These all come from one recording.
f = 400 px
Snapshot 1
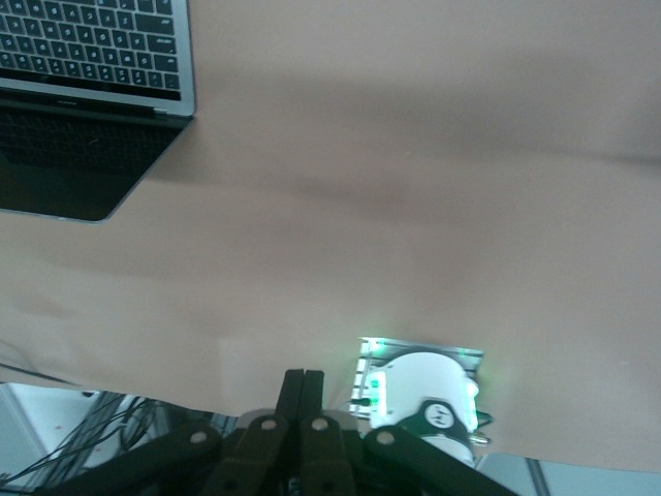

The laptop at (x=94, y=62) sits 0.44 meters from the camera.
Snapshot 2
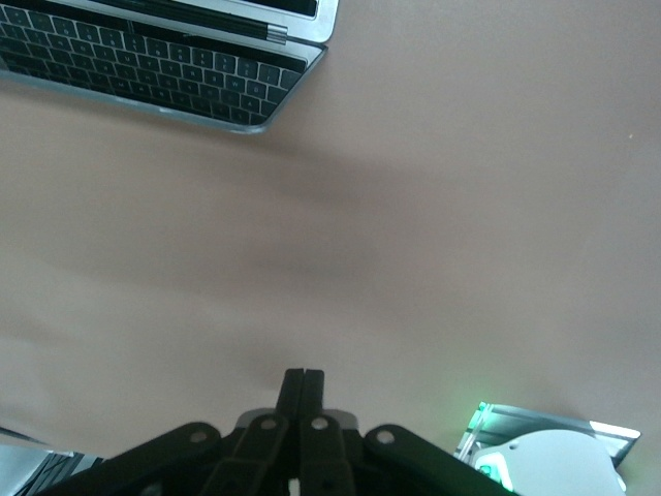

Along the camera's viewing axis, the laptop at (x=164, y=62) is 0.31 meters out.
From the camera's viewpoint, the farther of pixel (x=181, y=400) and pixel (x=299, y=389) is pixel (x=181, y=400).
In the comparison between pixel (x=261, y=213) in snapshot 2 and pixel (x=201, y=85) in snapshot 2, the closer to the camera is pixel (x=201, y=85) in snapshot 2.
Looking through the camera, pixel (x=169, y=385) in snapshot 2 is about 0.48 meters away.
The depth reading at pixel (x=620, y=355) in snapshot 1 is 0.63 meters.
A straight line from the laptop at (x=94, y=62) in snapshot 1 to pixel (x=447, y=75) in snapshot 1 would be 0.39 meters long.
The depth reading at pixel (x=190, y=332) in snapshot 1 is 0.68 meters.
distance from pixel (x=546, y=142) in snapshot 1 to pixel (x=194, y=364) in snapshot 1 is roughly 0.65 meters
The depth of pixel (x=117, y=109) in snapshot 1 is 0.47 meters.
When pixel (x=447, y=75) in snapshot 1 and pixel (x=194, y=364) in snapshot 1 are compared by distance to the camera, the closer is pixel (x=447, y=75) in snapshot 1.
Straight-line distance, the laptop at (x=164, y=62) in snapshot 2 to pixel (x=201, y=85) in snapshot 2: 0.03 meters.
